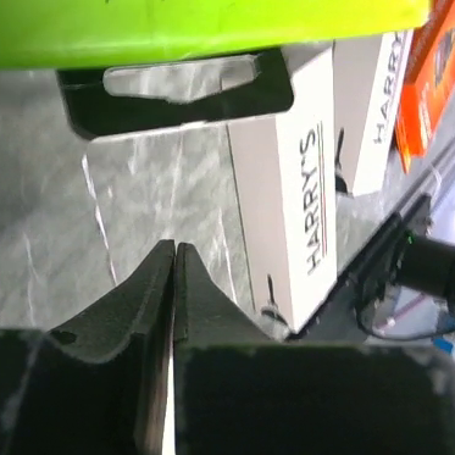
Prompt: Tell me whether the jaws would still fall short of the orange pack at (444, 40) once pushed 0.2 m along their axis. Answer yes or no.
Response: yes

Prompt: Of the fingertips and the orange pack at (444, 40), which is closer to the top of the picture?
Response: the orange pack at (444, 40)

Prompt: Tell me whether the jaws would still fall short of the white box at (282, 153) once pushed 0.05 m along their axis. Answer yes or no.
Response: yes

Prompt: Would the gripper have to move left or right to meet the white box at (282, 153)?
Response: right

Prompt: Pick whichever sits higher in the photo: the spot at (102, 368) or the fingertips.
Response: the fingertips

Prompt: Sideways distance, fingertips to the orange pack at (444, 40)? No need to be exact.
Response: right: 23 cm

